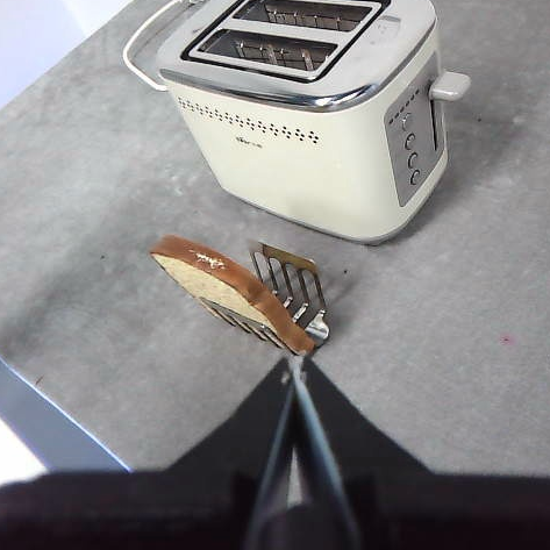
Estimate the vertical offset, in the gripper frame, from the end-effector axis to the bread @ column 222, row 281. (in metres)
Down 0.068 metres
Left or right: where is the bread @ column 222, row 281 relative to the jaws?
Left
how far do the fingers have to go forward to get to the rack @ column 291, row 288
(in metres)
Around 0.361 metres
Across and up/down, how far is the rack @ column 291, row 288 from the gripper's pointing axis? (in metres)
Left 0.004 metres / down 0.129 metres
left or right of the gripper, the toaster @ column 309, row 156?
Right
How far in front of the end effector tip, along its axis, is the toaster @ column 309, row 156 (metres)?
Around 0.334 metres
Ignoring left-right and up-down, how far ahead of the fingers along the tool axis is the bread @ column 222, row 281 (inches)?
Around 9.1 inches
